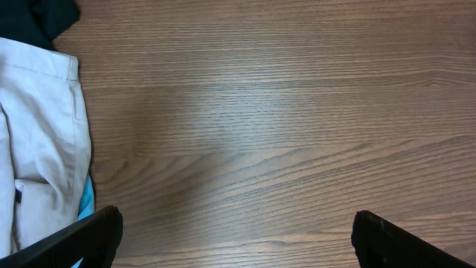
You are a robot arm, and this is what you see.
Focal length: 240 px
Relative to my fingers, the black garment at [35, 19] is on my left.
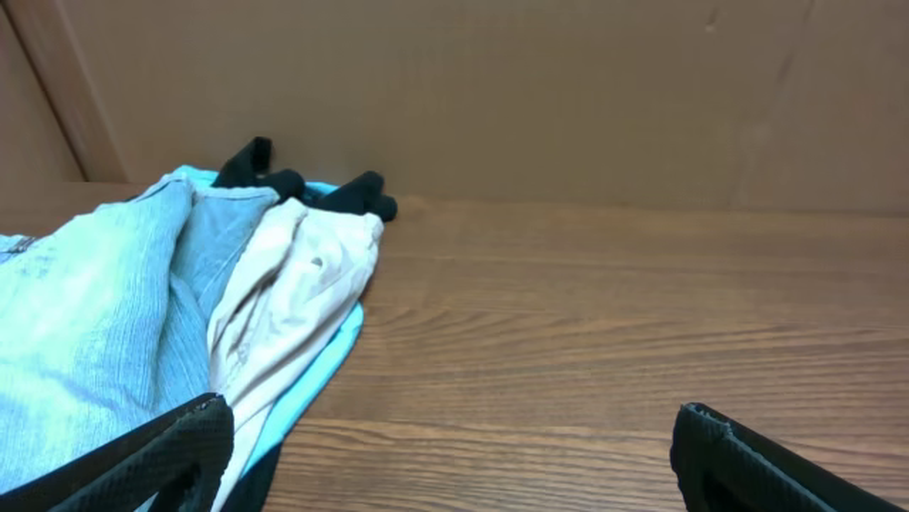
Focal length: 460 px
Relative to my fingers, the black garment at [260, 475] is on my left.
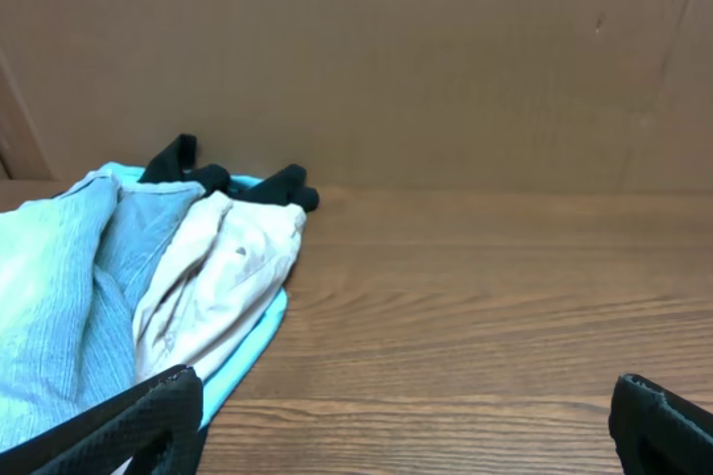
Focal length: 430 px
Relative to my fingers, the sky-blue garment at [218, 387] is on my left.
